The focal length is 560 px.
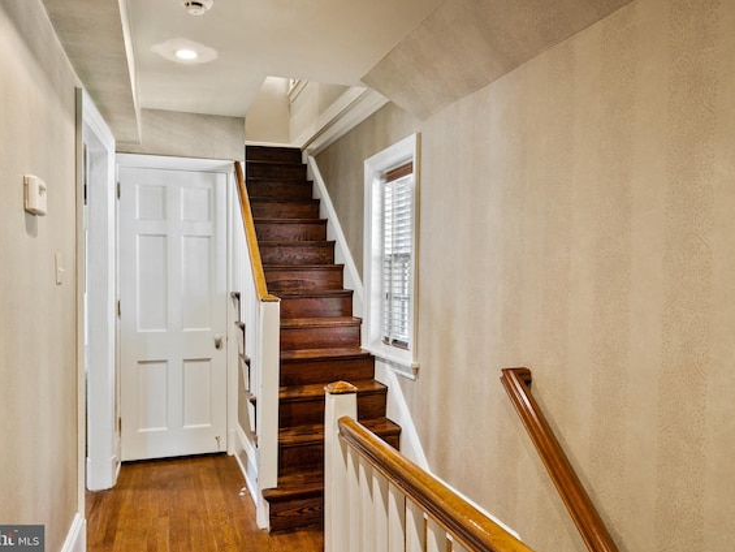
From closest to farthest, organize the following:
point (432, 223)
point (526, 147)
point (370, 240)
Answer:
1. point (526, 147)
2. point (432, 223)
3. point (370, 240)

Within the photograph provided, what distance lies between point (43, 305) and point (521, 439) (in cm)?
182

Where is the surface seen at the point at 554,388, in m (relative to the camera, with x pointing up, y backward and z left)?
(-0.41, -2.03, -0.68)

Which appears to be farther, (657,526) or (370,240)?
(370,240)

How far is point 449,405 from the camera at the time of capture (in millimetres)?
2798

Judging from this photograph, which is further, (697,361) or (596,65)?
(596,65)

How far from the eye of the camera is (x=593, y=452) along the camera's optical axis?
1.83m

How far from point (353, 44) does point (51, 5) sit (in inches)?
50.2

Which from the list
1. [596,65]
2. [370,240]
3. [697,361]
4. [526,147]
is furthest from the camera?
[370,240]

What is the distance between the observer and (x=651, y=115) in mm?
1626

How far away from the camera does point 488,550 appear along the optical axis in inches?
40.0

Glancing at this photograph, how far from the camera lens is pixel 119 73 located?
8.04 feet

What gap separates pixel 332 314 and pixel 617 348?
103 inches

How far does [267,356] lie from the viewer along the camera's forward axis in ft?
9.87

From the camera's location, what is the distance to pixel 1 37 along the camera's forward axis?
1402mm

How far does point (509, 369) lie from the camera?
2.23m

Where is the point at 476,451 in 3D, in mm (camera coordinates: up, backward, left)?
(-793, -2527, -496)

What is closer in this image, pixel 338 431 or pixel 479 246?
pixel 338 431

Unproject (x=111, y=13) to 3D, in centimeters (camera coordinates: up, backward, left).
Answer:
(88, -189, 86)

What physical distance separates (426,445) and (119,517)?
179 cm

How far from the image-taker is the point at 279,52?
2.73 m

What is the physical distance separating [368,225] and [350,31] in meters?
1.49

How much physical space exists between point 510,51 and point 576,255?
868 millimetres
